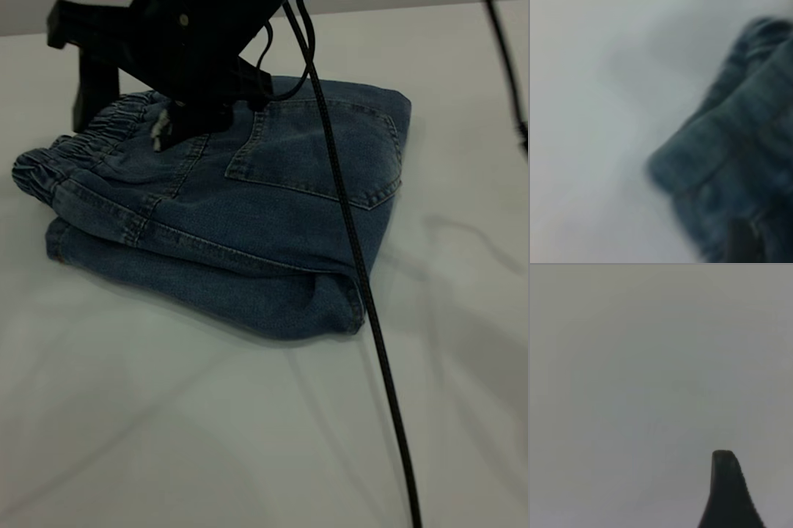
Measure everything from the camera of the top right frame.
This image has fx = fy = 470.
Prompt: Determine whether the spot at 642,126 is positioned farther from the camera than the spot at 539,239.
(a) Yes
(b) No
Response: b

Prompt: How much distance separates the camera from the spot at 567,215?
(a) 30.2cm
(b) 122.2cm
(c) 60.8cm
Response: a

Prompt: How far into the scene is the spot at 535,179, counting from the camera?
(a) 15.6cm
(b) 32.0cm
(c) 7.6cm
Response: b

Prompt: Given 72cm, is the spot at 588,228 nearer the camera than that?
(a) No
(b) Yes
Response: b

